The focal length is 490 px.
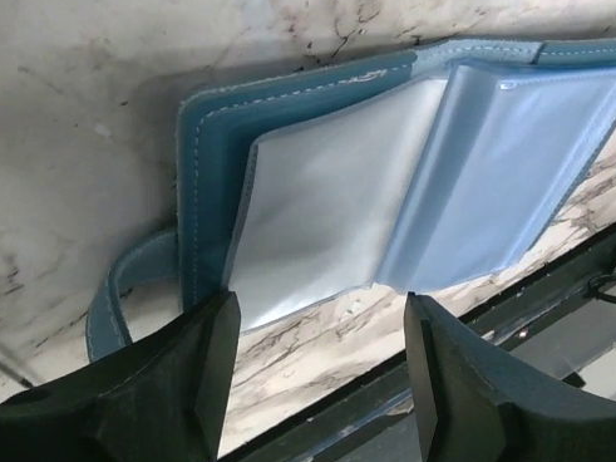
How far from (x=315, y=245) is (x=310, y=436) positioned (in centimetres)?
22.3

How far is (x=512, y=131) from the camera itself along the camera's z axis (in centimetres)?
14.1

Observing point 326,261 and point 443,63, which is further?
point 326,261

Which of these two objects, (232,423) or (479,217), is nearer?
(479,217)

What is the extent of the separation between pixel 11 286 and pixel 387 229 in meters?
0.107

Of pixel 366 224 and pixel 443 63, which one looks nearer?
pixel 443 63

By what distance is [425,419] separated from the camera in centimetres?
11.4

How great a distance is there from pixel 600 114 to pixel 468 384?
121mm

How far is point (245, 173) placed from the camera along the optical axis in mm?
115

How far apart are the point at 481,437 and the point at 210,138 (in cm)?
7.6

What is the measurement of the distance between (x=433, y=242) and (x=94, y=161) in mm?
110

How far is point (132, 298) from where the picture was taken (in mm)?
142

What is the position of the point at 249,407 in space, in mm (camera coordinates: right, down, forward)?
(-28, 86, 239)

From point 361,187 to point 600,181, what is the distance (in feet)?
0.574

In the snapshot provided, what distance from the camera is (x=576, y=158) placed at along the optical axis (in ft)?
0.549

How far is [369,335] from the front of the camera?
247 millimetres

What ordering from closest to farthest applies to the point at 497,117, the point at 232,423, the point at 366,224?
the point at 497,117, the point at 366,224, the point at 232,423

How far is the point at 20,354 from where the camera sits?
0.449 feet

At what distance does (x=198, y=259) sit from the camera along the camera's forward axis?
0.426 feet

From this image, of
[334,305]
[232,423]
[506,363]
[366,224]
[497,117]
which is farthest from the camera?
[232,423]

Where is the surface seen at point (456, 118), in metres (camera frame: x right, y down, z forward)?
(0.041, -0.031, 0.134)

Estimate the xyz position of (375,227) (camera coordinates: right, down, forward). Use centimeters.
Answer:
(2.2, -0.1, 16.0)

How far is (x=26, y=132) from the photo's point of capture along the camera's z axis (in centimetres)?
9.4
